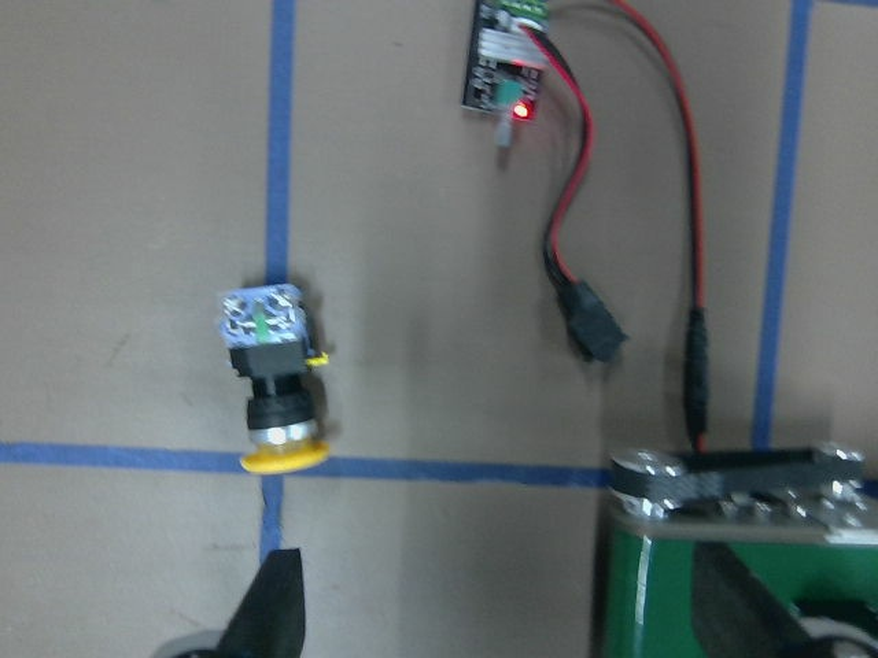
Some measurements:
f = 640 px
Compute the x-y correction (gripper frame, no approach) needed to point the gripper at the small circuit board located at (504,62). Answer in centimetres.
Move the gripper 1.4 cm right and 16.3 cm up.
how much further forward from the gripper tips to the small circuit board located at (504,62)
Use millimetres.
145 mm in the pointing direction.
